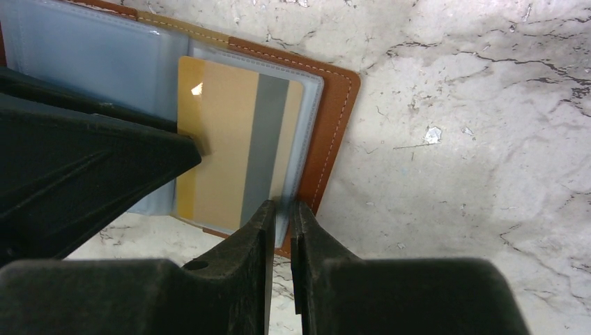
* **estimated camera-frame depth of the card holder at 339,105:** 0.132 m.
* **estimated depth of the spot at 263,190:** 0.148 m.
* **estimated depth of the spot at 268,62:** 0.129 m.
